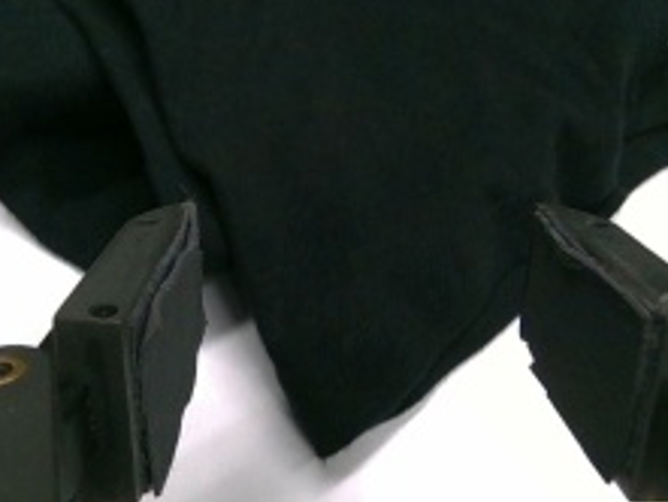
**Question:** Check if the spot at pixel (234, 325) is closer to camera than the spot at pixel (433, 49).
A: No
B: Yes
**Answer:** B

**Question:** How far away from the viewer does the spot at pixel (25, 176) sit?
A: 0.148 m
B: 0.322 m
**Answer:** A

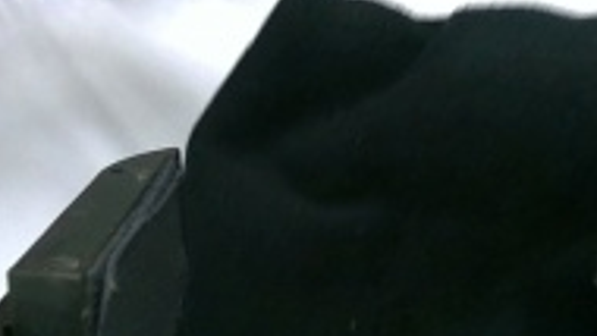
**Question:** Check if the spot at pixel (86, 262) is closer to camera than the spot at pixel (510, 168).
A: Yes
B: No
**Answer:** A

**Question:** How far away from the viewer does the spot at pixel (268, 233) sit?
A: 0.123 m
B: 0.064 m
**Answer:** A

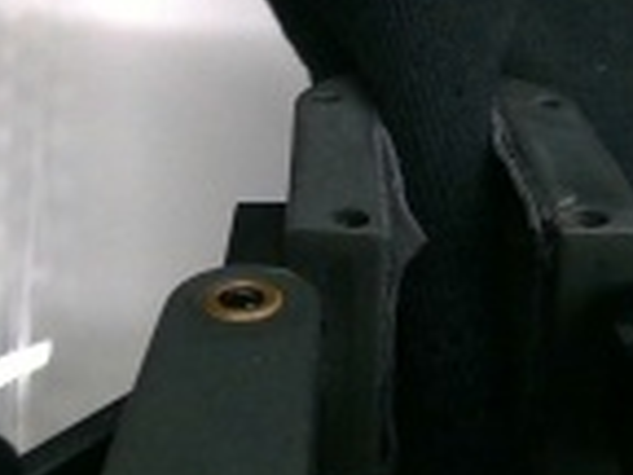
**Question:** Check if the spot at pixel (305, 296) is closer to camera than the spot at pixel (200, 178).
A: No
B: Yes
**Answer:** B

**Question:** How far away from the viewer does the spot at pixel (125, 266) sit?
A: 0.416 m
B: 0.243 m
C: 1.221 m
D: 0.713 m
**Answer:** B

